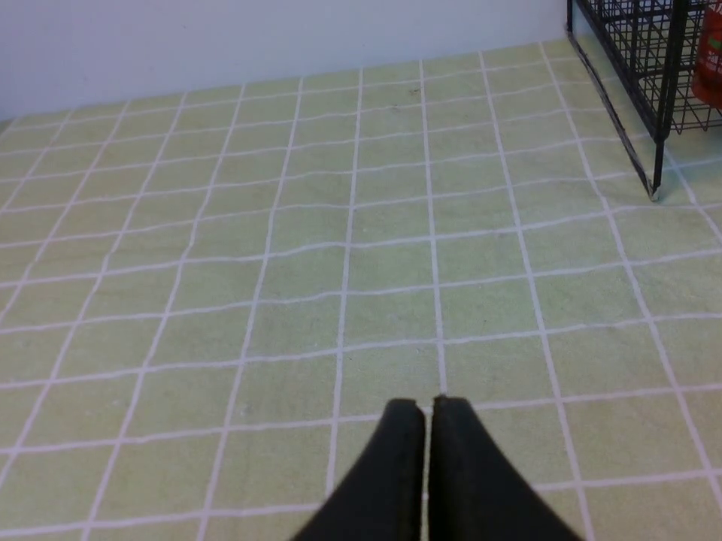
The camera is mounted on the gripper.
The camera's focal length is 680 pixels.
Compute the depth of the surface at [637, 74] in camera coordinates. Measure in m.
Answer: 0.380 m
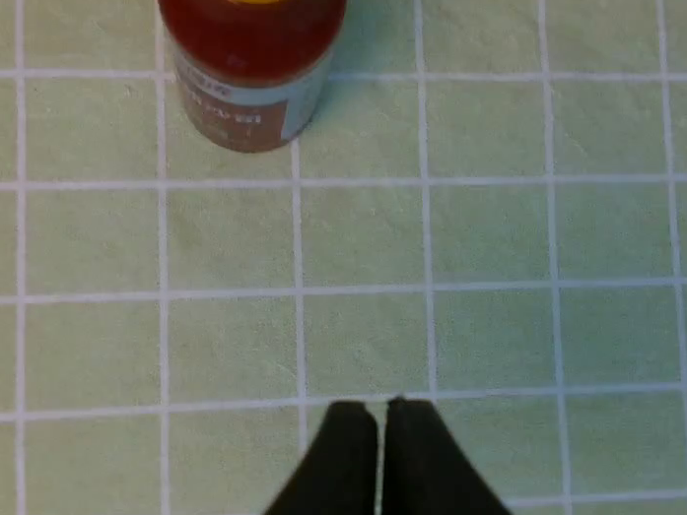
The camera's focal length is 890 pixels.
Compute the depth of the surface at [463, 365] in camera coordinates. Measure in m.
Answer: 0.323 m
